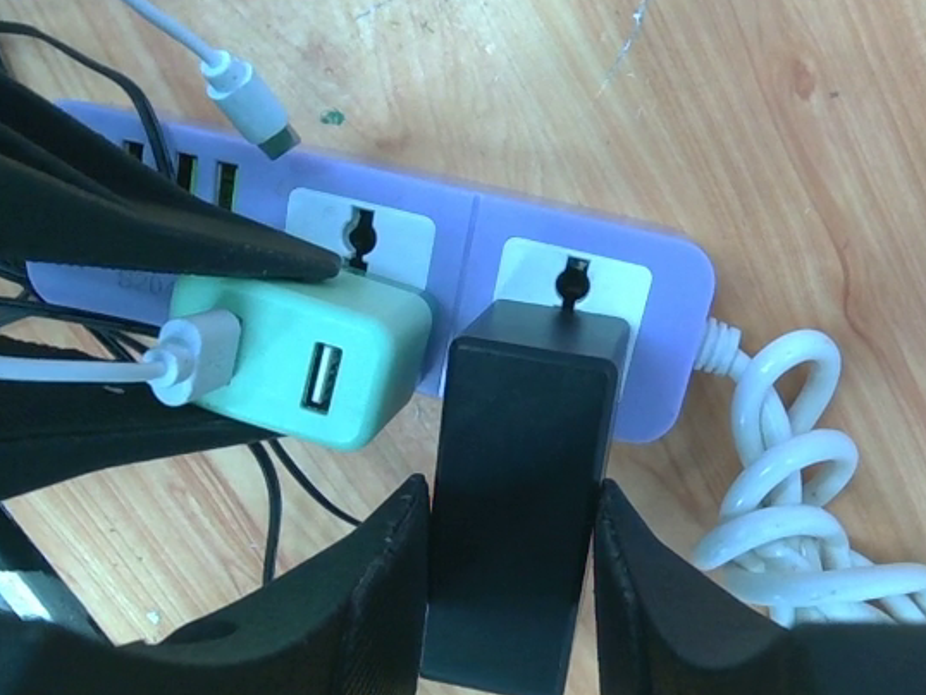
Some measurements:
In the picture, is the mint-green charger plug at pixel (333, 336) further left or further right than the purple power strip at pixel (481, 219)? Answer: Left.
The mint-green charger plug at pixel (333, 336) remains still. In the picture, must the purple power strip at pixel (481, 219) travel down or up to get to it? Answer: Down.
